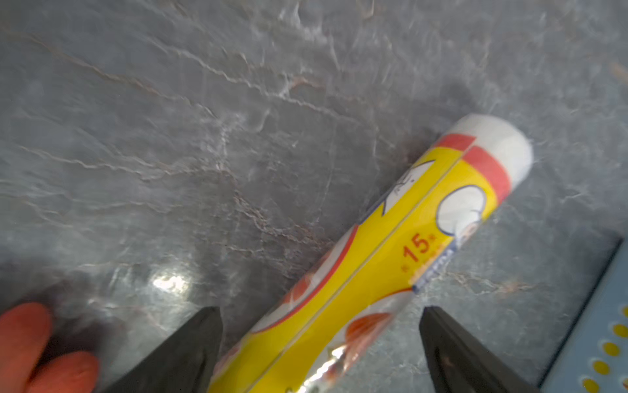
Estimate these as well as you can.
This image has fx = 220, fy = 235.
From the wrist camera's view, on which side of the gripper, left or right, could another object sit without sharing the orange glove's side? right
Would moving the gripper right in the camera's view bring it closer to the orange glove? no
